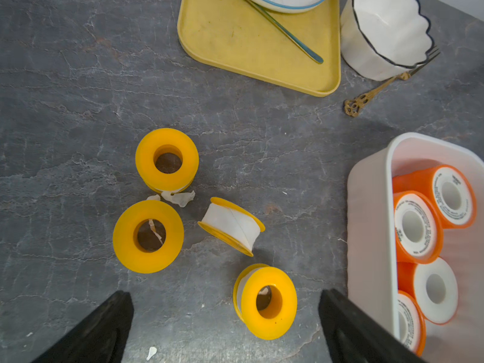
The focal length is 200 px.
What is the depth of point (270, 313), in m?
0.198
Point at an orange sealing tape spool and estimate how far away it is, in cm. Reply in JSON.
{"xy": [417, 222], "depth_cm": 21.9}
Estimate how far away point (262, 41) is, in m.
0.272
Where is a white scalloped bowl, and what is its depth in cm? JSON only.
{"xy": [387, 42], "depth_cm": 31.9}
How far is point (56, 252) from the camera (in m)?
0.179
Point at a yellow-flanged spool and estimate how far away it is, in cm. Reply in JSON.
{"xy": [270, 322], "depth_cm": 18.7}
